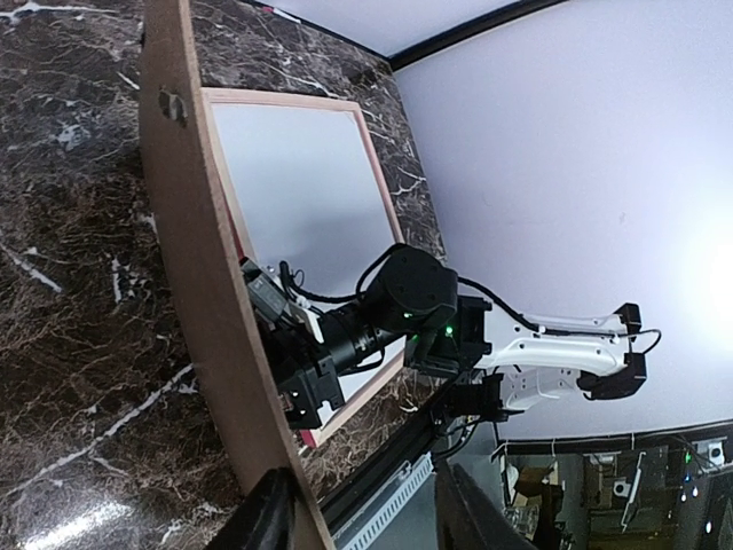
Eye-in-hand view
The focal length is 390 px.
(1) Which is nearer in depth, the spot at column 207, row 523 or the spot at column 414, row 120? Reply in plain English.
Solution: the spot at column 207, row 523
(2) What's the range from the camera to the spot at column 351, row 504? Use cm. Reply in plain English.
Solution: 47.3 cm from the camera.
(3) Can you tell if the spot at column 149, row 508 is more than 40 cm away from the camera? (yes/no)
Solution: no
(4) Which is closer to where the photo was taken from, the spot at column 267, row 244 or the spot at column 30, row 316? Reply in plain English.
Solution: The spot at column 30, row 316 is closer to the camera.
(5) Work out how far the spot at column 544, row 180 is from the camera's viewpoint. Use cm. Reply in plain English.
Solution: Close to 76.0 cm.
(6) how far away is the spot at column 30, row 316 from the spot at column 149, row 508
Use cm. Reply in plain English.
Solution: About 19.4 cm, straight-line.
